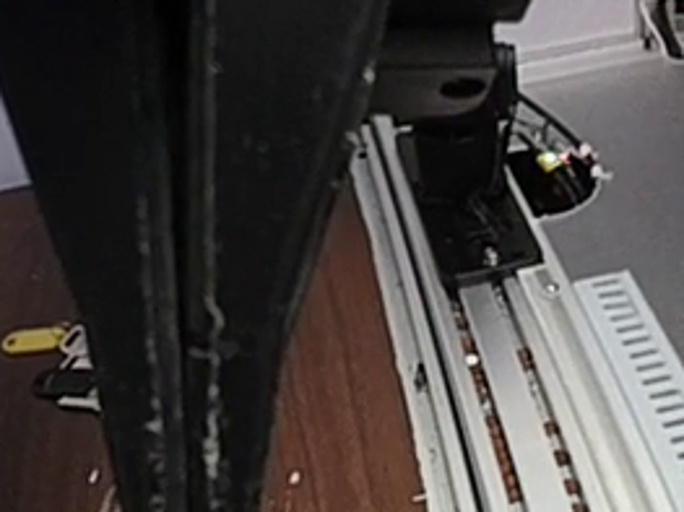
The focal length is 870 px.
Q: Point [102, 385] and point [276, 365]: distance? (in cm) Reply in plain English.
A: They're about 2 centimetres apart.
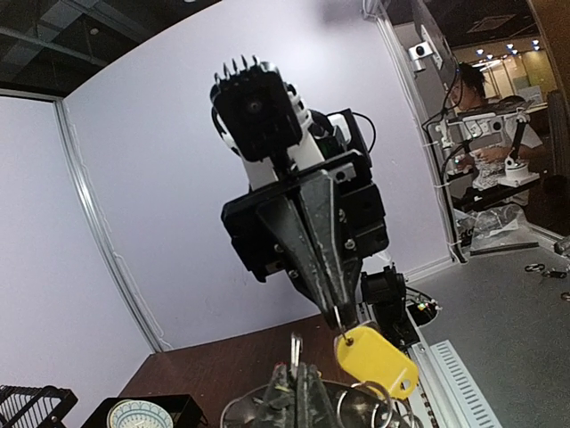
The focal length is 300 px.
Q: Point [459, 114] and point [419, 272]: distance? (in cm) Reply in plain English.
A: They're about 43 centimetres apart.
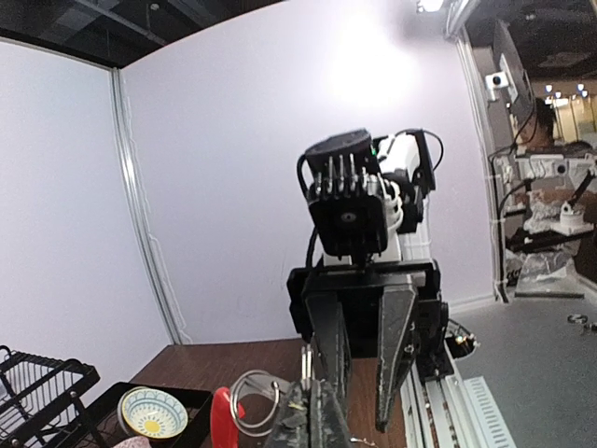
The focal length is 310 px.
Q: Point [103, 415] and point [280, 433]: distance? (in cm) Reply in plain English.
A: They're about 71 centimetres apart.
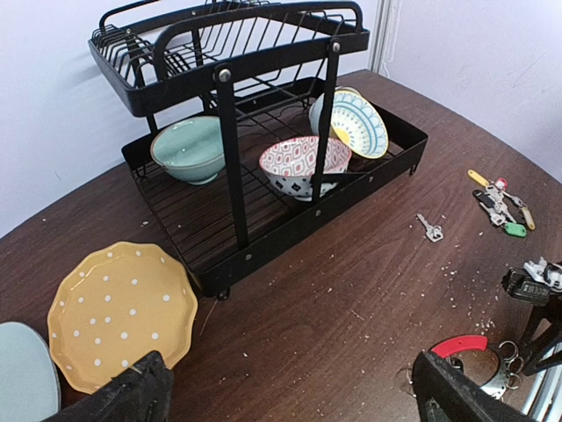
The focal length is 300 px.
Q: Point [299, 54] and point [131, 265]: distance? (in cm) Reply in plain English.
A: They're about 31 centimetres apart.
